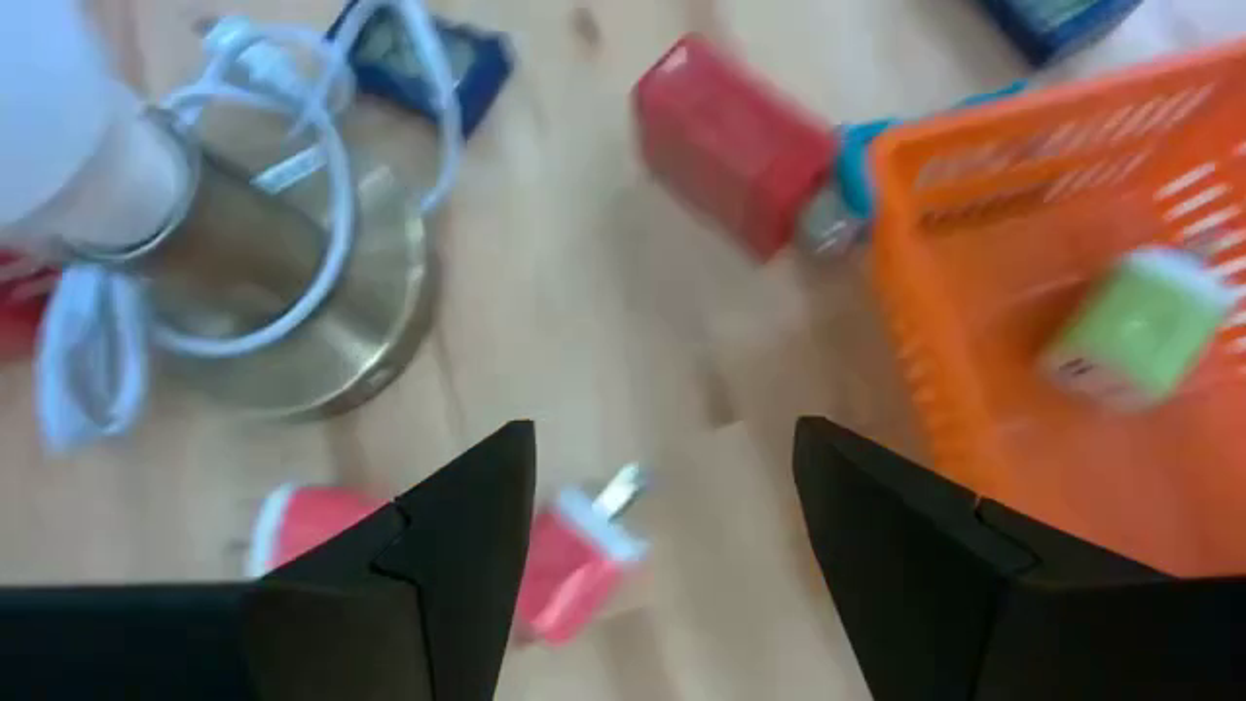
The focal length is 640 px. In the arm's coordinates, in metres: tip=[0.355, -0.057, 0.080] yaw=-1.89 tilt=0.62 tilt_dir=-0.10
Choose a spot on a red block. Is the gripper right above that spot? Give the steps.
Red block: pixel (731, 135)
Spot straight below the gripper: (702, 479)
Error right in the picture ~ 0.013 m
Error up in the picture ~ 0.091 m
Picture right, in the arm's axes = (cos(yaw), sin(yaw)) = (cos(-1.89), sin(-1.89)) = (-0.314, -0.949)
Picture up, in the arm's axes = (-sin(yaw), cos(yaw)) = (0.949, -0.314)
Move = error right * picture right + error up * picture up = 0.013 * (-0.314, -0.949) + 0.091 * (0.949, -0.314) = (0.082, -0.041) m
New position = tip + move = (0.355, -0.057) + (0.082, -0.041) = (0.437, -0.098) m
Length of the move = sqrt(0.082**2 + (-0.041)**2) = 0.092 m
Lined up (within 0.02 m)? 0.092 >= 0.02, so no
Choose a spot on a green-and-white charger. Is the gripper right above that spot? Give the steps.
Green-and-white charger: pixel (1141, 326)
Spot straight below the gripper: (702, 479)
Error right in the picture ~ 0.119 m
Error up in the picture ~ 0.037 m
Picture right, in the arm's axes = (cos(yaw), sin(yaw)) = (cos(-1.89), sin(-1.89)) = (-0.314, -0.949)
Picture up, in the arm's axes = (-sin(yaw), cos(yaw)) = (0.949, -0.314)
Move = error right * picture right + error up * picture up = 0.119 * (-0.314, -0.949) + 0.037 * (0.949, -0.314) = (-0.002, -0.125) m
New position = tip + move = (0.355, -0.057) + (-0.002, -0.125) = (0.353, -0.182) m
Length of the move = sqrt((-0.002)**2 + (-0.125)**2) = 0.125 m
Lined up (within 0.02 m)? 0.125 >= 0.02, so no
